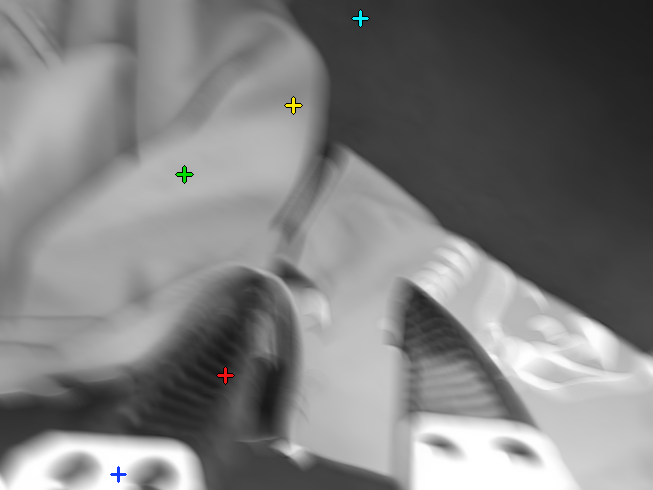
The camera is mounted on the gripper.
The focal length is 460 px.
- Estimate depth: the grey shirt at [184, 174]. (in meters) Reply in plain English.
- Close to 0.158 meters.
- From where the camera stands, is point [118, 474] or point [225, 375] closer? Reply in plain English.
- Point [118, 474] is in front.
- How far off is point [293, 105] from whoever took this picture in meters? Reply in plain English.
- The camera is 0.177 meters from point [293, 105].
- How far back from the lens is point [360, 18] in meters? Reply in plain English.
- That's 0.249 meters.
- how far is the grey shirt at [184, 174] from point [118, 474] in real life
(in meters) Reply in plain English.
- I'd say 0.106 meters.
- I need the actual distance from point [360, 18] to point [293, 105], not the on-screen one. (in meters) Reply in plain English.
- Close to 0.104 meters.
